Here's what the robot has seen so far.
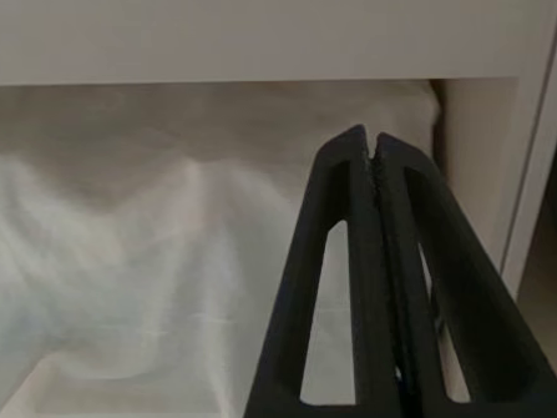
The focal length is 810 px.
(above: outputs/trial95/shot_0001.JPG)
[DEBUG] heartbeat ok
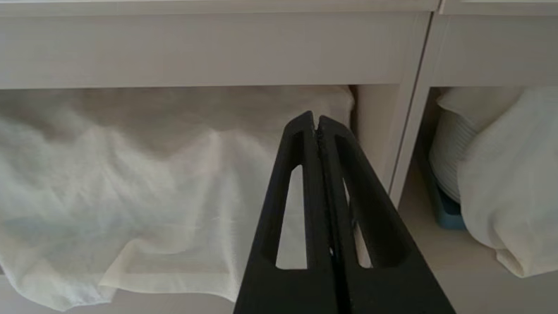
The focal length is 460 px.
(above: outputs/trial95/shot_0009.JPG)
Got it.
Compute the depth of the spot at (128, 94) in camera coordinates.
About 0.761 metres.
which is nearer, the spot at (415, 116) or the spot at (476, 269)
The spot at (415, 116) is in front.
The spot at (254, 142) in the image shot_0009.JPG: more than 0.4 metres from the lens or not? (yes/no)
Yes
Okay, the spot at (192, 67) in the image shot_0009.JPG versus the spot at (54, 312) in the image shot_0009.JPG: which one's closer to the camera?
The closer one is the spot at (192, 67) in the image shot_0009.JPG.
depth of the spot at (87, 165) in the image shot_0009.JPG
Roughly 0.732 metres from the viewpoint.
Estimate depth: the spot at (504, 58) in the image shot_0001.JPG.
It's roughly 0.492 metres from the lens.
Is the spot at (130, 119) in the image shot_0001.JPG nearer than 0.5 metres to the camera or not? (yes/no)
No
